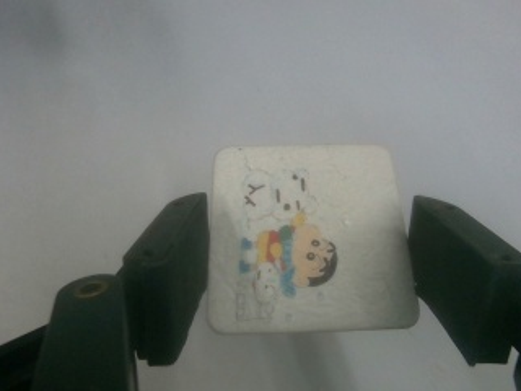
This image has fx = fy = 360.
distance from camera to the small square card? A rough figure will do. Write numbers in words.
four inches
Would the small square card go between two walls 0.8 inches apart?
no
